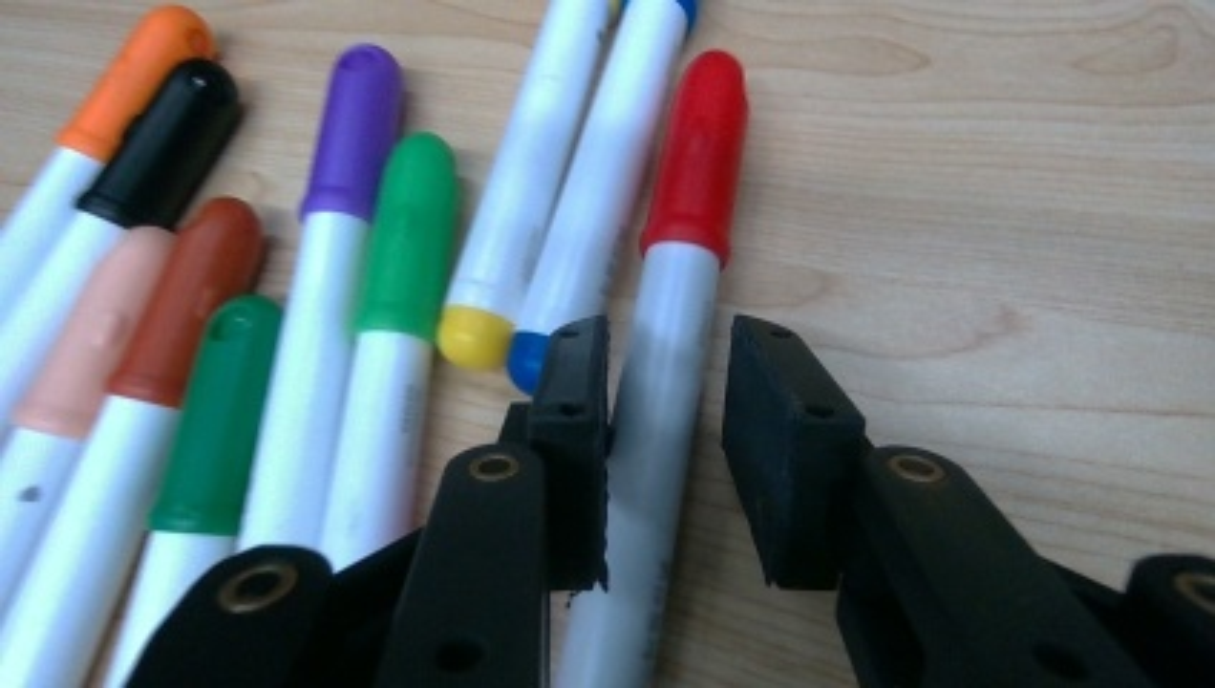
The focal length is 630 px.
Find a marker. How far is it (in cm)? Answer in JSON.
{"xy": [614, 626], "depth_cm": 9.8}
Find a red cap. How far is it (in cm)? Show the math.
Location: (703, 150)
Endpoints: (664, 150), (741, 161)
Span in pixels = sqrt((741 - 664)^2 + (161 - 150)^2) = 78 px
Real span ≈ 1.6 cm
Depth = focal length * real span / span in pixels = 630 * 1.6 / 78 = 12.9 cm
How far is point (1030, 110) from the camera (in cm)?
12.9
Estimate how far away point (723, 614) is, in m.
0.106
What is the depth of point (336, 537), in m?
0.107
